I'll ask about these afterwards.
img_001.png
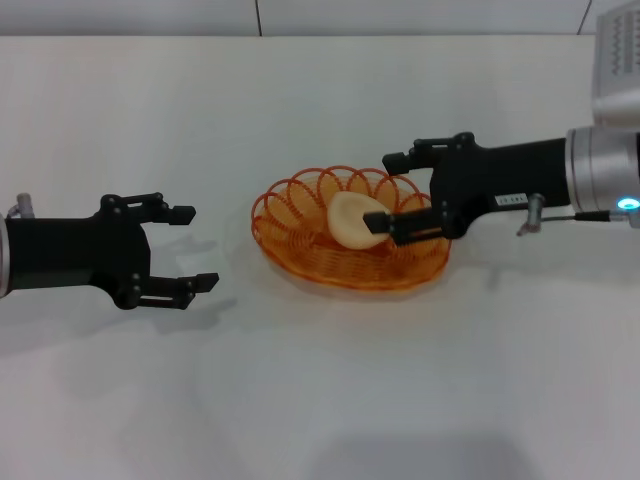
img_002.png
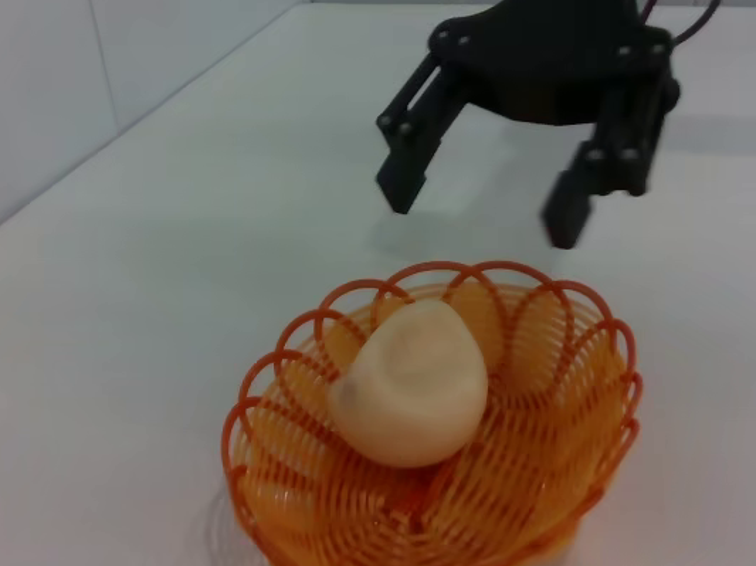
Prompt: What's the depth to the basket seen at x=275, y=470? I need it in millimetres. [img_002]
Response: 290

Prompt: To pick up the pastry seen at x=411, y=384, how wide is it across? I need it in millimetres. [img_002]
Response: 59

